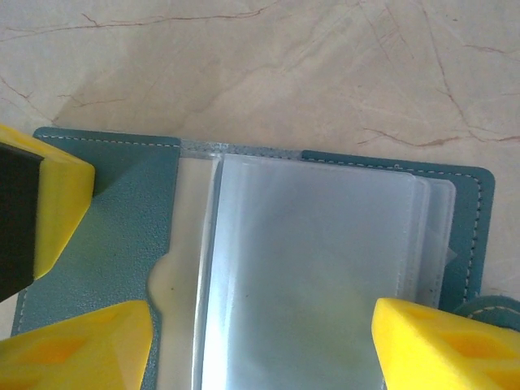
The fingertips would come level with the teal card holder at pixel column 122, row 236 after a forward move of 3.3 cm.
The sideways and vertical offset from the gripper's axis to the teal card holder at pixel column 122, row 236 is 5.2 cm left and 0.6 cm up.
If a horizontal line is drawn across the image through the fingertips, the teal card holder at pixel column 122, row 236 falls above it.
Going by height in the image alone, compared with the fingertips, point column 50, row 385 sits lower.
